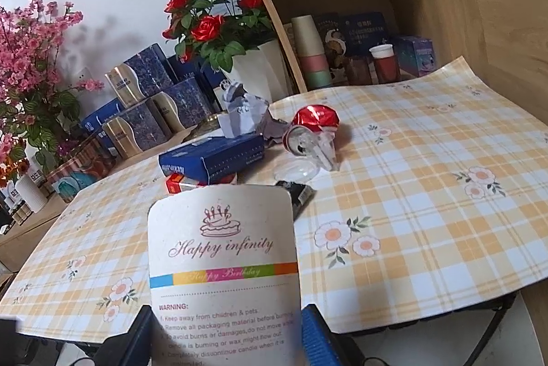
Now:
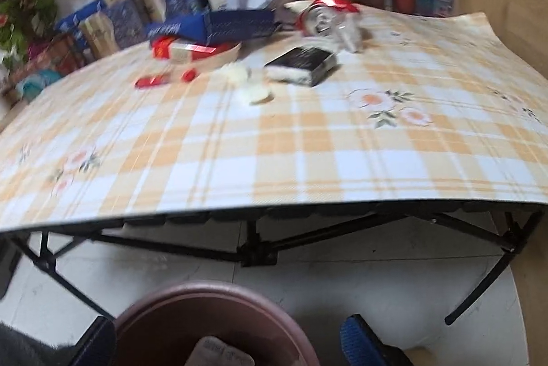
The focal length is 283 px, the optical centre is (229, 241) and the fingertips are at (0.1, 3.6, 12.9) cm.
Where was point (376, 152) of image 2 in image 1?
[323, 294]
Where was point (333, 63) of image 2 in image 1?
[308, 195]
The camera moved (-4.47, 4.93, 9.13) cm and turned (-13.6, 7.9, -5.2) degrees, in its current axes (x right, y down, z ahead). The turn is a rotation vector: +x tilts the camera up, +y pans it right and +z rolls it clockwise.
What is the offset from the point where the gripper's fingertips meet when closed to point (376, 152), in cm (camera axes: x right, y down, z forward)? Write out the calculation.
In image 1: (323, 294)
Lens distortion: too large to triangulate
Estimated depth: about 15.1 cm
Right of the camera: about 9.0 cm
Down from the camera: about -5.4 cm
From the fingertips = (right, down, depth) - fingertips = (9.0, -5.4, 15.1) - (0.1, 3.6, 12.9) = (8.9, -9.0, 2.2) cm
Would the fingertips close on that exact spot? no
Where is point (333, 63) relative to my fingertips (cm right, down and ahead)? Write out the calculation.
In image 1: (308, 195)
Lens distortion: too large to triangulate
Estimated depth: about 22.2 cm
Right of the camera: about 10.1 cm
Down from the camera: about -17.3 cm
From the fingertips = (right, down, depth) - fingertips = (10.1, -17.3, 22.2) - (0.1, 3.6, 12.9) = (10.0, -20.9, 9.3) cm
Would the fingertips close on that exact spot? no
